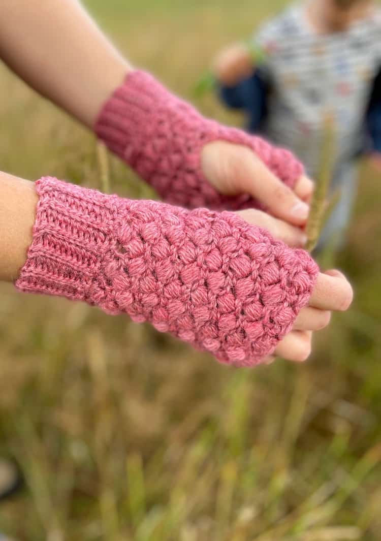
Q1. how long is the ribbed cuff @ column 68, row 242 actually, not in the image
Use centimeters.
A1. 7.3

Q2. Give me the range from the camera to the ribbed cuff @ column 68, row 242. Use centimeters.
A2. 50.2

